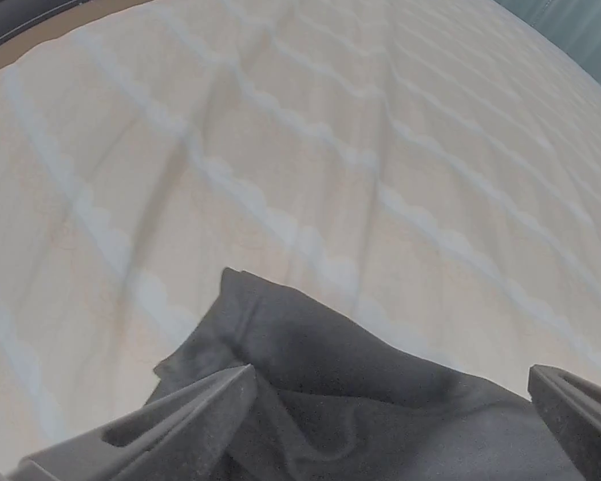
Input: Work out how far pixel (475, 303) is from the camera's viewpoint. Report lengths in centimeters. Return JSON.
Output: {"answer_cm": 17}
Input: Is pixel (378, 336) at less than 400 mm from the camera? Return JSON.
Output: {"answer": true}
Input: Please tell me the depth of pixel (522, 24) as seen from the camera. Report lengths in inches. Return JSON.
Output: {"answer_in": 25}
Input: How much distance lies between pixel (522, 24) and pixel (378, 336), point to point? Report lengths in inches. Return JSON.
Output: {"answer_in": 43}
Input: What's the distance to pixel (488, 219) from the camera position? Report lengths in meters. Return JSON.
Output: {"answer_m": 0.20}
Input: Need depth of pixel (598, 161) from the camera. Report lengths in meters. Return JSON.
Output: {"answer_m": 0.30}
